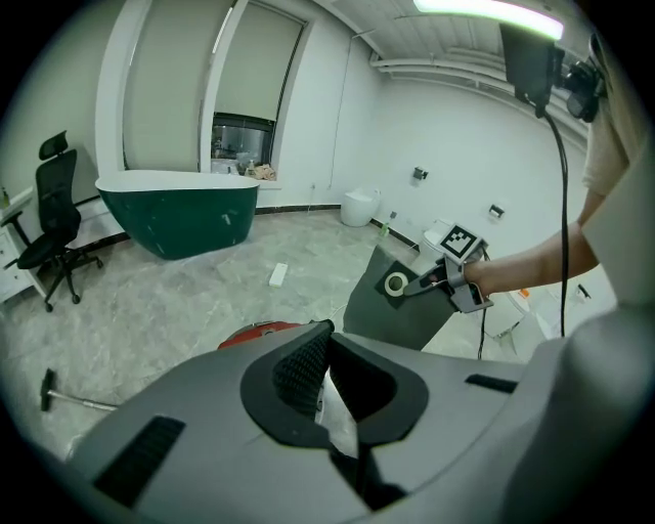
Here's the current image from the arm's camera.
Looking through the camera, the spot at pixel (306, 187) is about 82.7 in away.
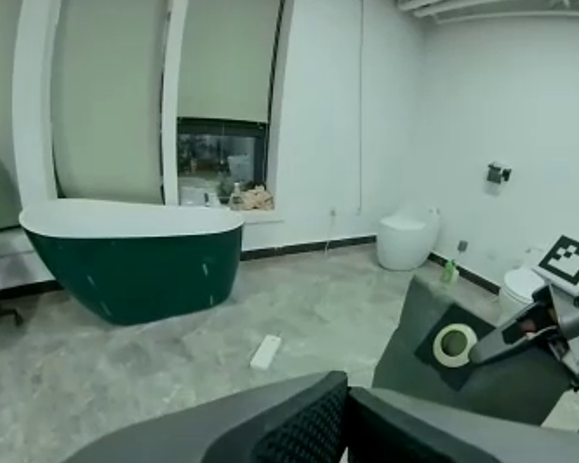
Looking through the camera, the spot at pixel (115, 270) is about 48.8 in away.
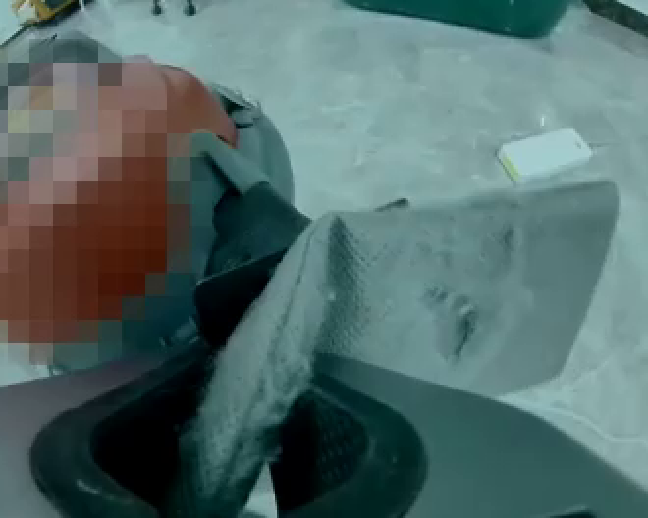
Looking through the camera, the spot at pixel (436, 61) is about 29.3 in away.
